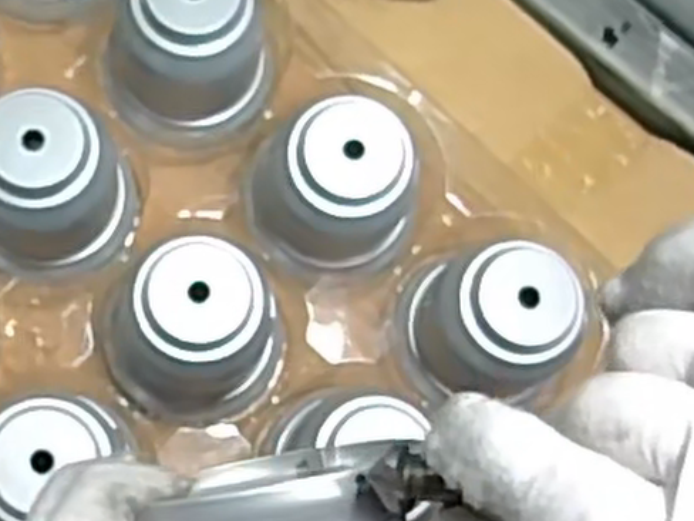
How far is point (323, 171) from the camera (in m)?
0.503
